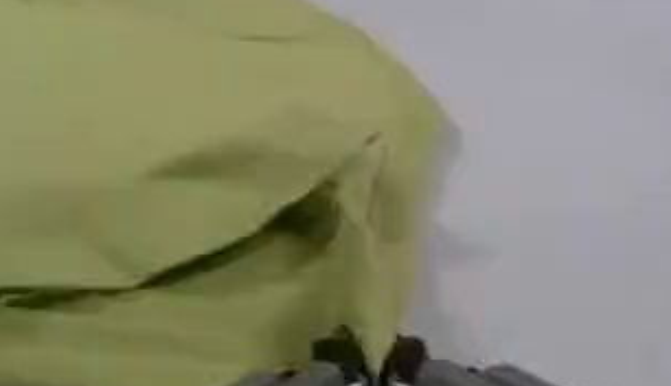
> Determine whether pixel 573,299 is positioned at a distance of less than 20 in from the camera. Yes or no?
Yes
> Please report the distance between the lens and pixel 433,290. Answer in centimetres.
26.5 cm
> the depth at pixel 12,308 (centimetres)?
22.2 cm
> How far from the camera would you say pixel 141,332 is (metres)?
0.221 m
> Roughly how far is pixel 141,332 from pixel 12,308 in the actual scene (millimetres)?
40 mm
